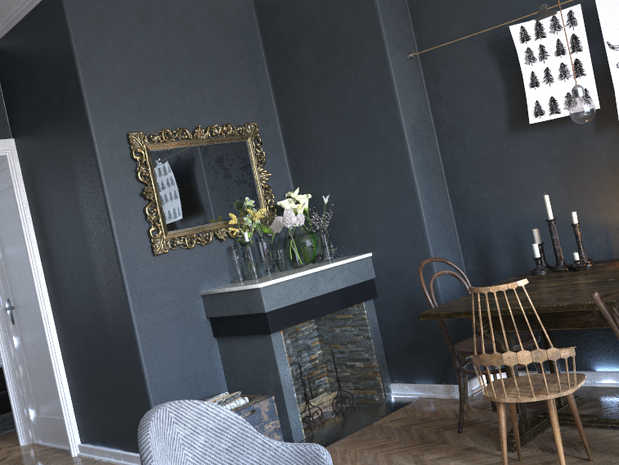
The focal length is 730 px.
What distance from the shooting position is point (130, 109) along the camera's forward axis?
4.46 metres

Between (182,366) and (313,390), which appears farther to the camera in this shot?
(313,390)

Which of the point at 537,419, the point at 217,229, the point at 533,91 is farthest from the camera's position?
the point at 217,229

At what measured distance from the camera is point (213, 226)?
4.72m

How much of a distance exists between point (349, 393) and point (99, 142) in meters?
2.39

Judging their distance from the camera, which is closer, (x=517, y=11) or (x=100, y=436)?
(x=517, y=11)

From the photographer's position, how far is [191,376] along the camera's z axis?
14.7 feet

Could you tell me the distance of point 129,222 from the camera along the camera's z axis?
4346mm

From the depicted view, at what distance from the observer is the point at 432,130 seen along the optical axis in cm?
469

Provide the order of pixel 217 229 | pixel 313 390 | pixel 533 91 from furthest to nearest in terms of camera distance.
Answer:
pixel 313 390 → pixel 217 229 → pixel 533 91

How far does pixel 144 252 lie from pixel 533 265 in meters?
2.34

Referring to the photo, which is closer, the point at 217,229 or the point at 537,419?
the point at 537,419

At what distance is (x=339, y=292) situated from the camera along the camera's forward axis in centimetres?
464

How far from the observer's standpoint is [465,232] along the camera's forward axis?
4.66 metres

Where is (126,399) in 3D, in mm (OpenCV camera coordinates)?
(-1140, 1036, 4485)

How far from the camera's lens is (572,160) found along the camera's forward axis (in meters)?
4.09

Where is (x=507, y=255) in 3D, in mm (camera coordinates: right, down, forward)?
(1211, 143, 4478)

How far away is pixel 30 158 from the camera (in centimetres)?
491

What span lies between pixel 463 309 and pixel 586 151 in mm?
1362

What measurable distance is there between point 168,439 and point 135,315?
226 cm

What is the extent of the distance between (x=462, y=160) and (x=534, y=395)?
1.98 meters

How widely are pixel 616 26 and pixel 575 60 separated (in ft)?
0.85

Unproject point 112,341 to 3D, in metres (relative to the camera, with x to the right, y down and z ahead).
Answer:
(-1.23, 0.68, 4.49)
